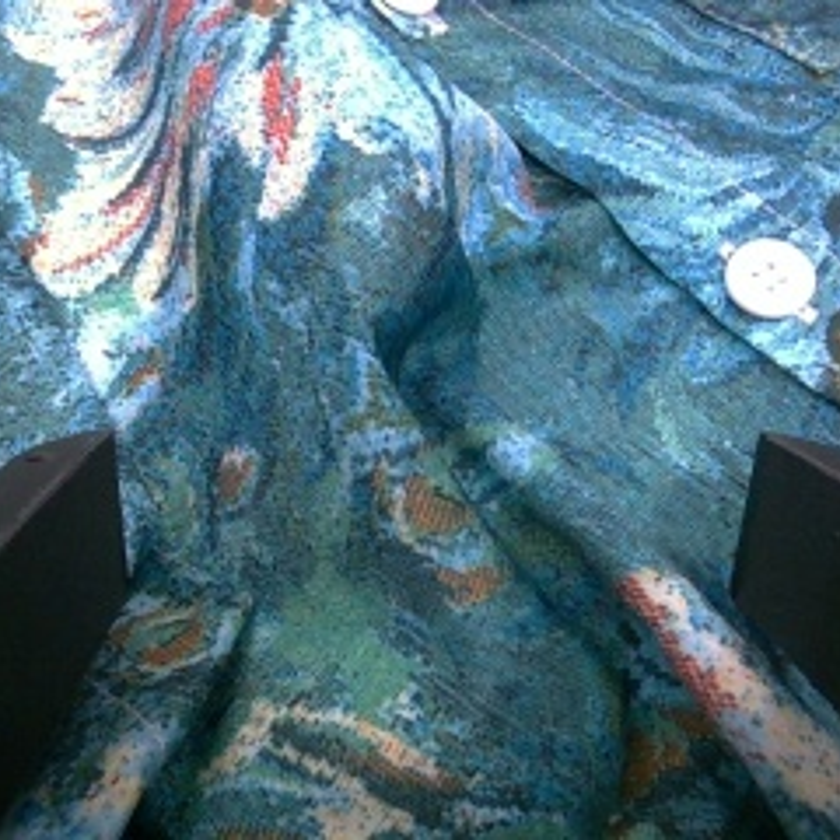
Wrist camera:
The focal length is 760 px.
the white button at [768, 267] physical width:
13 millimeters
estimated 3D distance, the stitched pocket at [834, 33] to the fabric at [309, 236]:
102 millimeters
